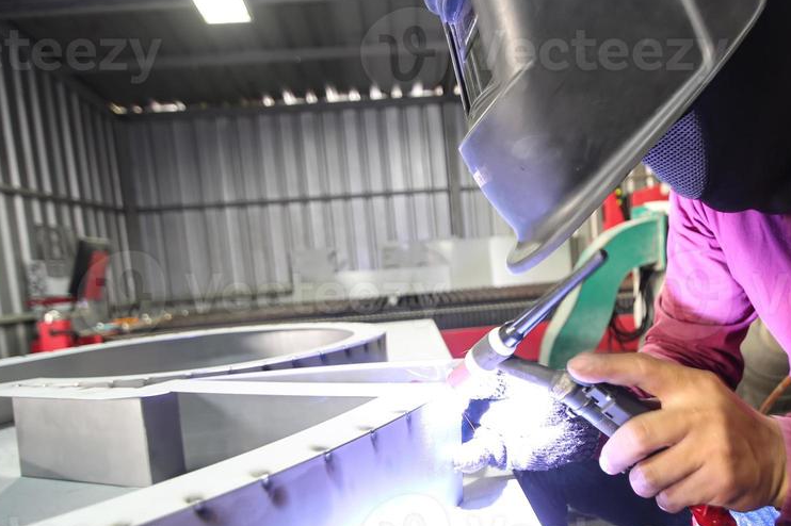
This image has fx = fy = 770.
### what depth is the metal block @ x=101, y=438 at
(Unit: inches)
25.9 in

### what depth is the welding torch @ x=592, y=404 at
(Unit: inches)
18.9 in

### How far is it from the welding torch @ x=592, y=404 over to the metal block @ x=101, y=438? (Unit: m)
0.432 m

